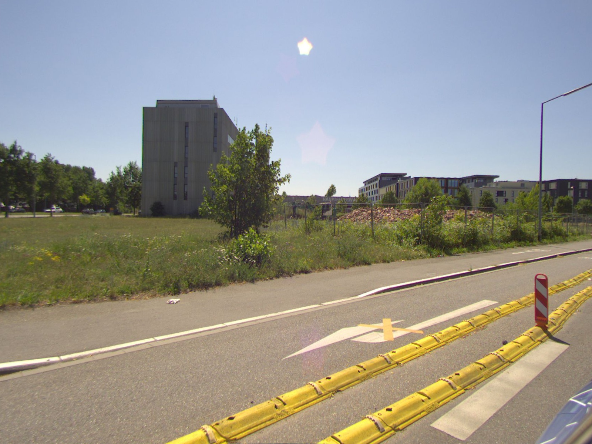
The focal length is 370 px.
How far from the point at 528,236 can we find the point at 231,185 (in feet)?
58.6

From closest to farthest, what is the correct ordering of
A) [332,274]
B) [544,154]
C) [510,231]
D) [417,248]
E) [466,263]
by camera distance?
[332,274] → [466,263] → [417,248] → [510,231] → [544,154]

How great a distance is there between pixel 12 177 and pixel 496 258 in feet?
194

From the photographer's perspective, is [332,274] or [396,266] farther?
[396,266]

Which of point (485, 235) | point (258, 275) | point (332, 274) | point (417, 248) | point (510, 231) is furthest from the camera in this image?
point (510, 231)

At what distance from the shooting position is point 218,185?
55.2 ft

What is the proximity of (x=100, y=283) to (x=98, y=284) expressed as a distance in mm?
221

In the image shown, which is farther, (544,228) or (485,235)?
(544,228)

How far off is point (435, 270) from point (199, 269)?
6298 mm

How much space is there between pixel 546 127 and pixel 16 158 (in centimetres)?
6171

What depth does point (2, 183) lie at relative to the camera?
4935 cm

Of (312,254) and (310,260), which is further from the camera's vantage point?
(312,254)

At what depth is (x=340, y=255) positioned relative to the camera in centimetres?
1100

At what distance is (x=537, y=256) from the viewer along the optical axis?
48.7 ft

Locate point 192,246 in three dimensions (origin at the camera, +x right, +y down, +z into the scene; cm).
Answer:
(-346, 80, 1217)

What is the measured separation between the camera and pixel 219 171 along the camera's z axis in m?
16.0

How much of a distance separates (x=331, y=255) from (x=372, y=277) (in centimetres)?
233

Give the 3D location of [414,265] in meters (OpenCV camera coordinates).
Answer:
(3.50, 1.24, 10.93)

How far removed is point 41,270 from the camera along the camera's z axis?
695cm

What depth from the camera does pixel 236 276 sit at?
8022mm

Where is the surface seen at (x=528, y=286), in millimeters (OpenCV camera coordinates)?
(5245, 1390, 8463)

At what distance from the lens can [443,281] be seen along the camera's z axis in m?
9.05

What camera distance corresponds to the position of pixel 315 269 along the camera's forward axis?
9.61m
